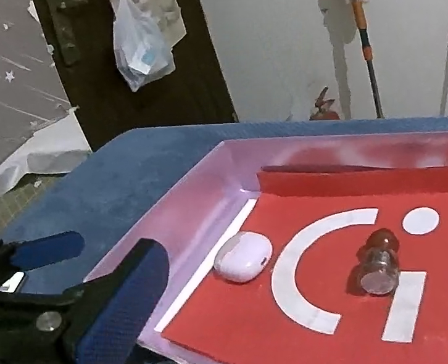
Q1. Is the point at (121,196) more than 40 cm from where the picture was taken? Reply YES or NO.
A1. YES

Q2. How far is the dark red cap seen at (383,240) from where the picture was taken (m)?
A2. It's roughly 0.27 m from the lens.

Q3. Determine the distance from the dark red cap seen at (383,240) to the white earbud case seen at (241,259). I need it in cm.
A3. Looks like 12 cm.

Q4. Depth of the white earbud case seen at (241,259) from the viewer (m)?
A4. Roughly 0.32 m.

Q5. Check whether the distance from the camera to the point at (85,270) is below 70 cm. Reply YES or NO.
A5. YES

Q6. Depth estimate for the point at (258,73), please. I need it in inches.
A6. It's roughly 64 in from the lens.

